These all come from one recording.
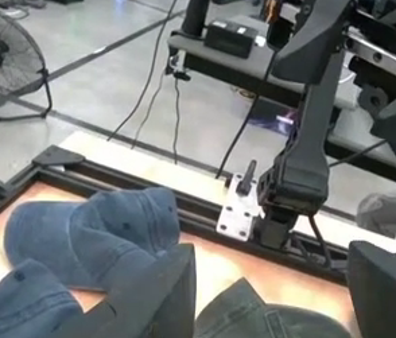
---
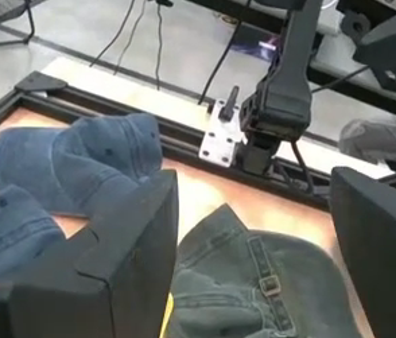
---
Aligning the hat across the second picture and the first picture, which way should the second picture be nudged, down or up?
down
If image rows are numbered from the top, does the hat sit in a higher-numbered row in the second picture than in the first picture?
no
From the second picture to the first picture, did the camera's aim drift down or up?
up
